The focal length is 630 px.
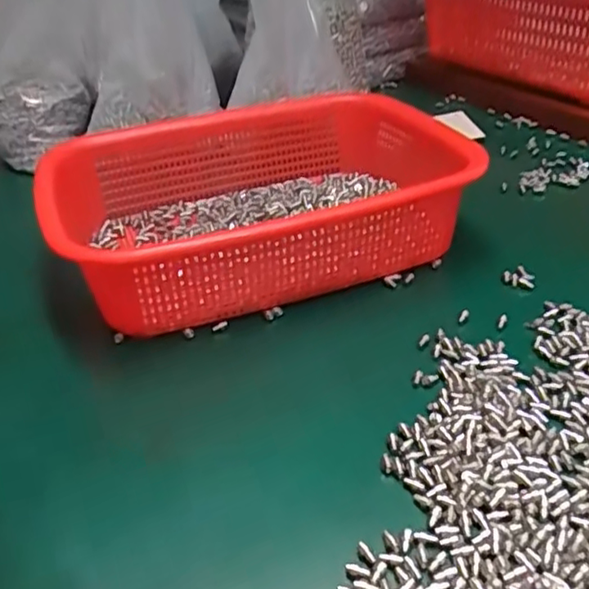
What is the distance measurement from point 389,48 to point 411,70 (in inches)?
1.51

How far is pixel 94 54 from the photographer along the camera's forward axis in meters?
0.685

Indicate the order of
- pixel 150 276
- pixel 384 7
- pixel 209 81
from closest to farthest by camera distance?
pixel 150 276 < pixel 209 81 < pixel 384 7

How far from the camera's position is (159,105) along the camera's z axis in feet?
1.918

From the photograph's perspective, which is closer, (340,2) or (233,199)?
(233,199)

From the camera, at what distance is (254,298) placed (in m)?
0.394

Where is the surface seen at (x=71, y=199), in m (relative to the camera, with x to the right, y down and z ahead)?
(-0.171, -0.073, 0.482)

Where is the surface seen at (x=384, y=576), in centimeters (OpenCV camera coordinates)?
(3.5, 11.1, 24.9)

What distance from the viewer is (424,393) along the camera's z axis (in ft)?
1.115

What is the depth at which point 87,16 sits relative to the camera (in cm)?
56.6

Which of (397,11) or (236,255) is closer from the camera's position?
(236,255)

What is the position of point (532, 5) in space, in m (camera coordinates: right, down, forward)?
(0.236, -0.287, 0.624)

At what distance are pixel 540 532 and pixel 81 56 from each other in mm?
656

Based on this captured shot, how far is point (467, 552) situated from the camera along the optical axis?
253mm

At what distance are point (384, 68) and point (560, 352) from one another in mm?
522

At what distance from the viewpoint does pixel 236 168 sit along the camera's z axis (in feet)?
1.754

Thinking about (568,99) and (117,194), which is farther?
(568,99)

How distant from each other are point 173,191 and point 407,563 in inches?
14.37

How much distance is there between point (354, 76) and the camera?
66.2 cm

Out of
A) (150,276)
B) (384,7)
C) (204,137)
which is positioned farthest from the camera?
(384,7)

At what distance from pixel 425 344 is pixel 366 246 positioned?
0.075 meters

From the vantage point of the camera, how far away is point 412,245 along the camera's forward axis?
421mm

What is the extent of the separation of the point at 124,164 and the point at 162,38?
0.161 meters
